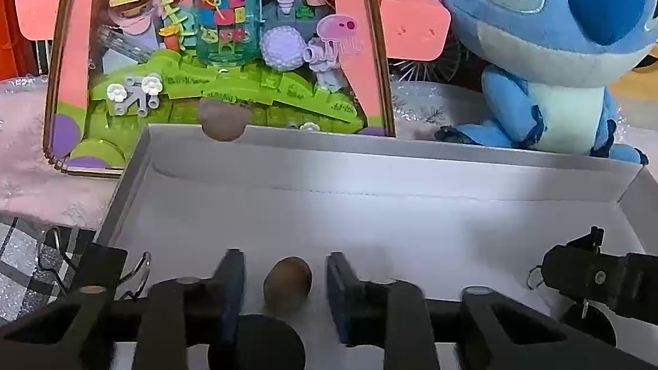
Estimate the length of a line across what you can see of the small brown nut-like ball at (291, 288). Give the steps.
Actual size ≈ 1.8 cm
Edges: (268, 272), (306, 298)
Size in pixels = √((306 − 268)² + (298 − 272)²) = 46 px
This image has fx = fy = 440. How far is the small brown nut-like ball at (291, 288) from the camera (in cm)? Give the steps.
Depth = focal length × actual size / size in pixels = 440 × 1.8 / 46 = 17.2 cm
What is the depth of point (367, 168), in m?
0.205
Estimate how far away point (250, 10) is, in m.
0.184
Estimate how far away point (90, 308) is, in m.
0.080
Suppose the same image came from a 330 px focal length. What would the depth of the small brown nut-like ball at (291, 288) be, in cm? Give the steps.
Depth = focal length × actual size / size in pixels = 330 × 1.8 / 46 = 12.9 cm
